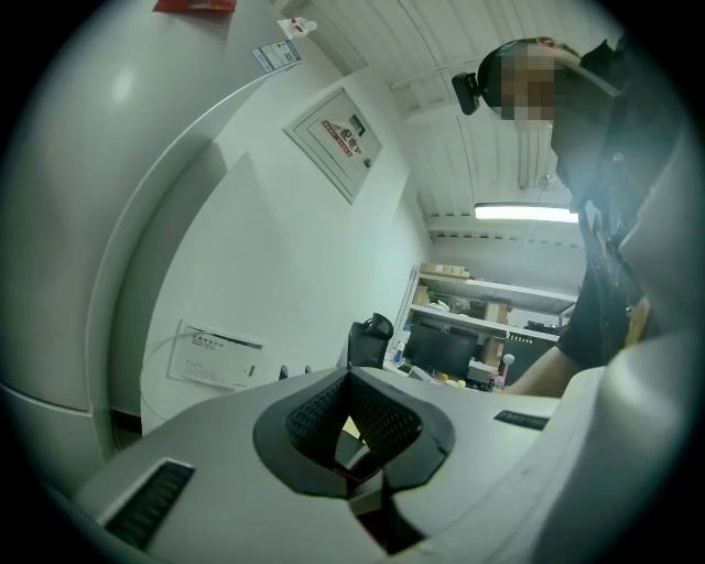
Is the spot at x=389, y=294 nearer than 0.93 m to the camera or not? Return JSON.
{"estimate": false}
camera to the monitor near x=441, y=350 distance pls
Give it in meters. No need to be exact. Return JSON.
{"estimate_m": 1.3}
How much is the distance from the spot at x=497, y=316 to the monitor near x=441, y=350, in meters? No need to be exact. Return JSON.
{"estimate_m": 0.9}
depth of the spot at x=479, y=224
Give it in meters. No need to be exact. Return JSON.
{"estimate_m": 1.9}
